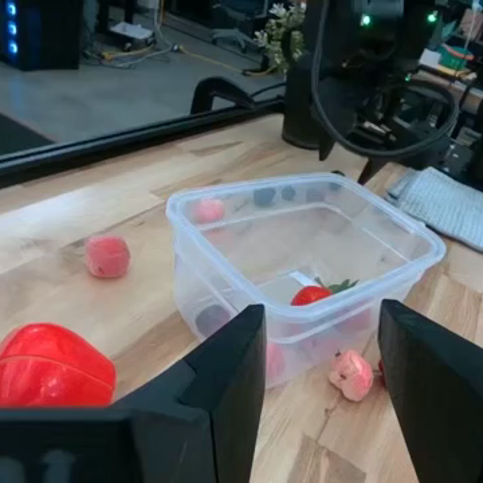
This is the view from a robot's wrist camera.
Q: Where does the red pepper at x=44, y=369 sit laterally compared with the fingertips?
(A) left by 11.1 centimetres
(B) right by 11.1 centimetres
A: A
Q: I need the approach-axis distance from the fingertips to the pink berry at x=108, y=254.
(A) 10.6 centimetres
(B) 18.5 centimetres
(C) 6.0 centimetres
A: B
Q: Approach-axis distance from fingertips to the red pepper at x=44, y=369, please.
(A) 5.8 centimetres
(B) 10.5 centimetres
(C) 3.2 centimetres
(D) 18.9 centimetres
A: A
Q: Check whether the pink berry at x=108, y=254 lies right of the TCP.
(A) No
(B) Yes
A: A
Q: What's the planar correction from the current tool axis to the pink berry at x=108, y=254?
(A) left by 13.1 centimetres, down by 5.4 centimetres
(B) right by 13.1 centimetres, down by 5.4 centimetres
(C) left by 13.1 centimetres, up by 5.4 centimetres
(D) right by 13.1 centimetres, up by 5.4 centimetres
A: A
